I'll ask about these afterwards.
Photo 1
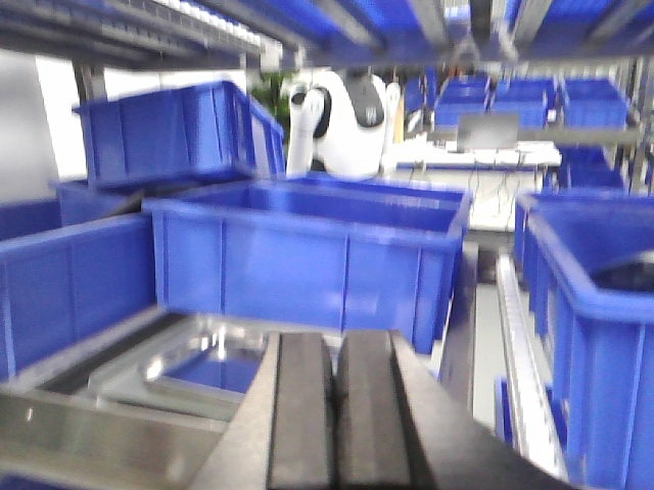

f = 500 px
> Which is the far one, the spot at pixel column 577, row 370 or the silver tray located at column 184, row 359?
the silver tray located at column 184, row 359
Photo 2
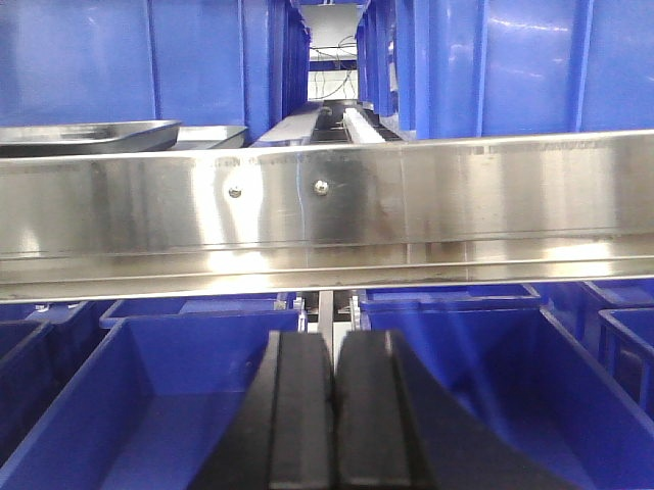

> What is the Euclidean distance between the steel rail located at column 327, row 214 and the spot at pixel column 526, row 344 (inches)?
28.1 inches
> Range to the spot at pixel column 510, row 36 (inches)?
12.4 inches
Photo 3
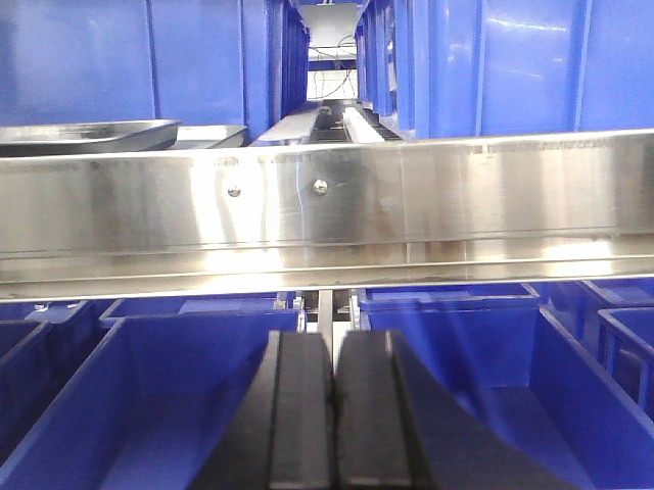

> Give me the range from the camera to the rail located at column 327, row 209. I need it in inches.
12.4 inches
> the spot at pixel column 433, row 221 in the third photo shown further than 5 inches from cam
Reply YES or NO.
YES
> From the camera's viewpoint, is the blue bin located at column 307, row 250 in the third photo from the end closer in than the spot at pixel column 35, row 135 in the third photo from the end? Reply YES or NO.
YES
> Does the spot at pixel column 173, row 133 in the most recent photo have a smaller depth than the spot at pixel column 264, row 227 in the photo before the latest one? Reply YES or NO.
NO
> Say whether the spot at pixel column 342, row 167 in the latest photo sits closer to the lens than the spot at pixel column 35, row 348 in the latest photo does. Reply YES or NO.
YES
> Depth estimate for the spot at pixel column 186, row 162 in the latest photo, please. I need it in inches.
11.9 inches
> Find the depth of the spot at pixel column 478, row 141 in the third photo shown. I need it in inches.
11.9 inches
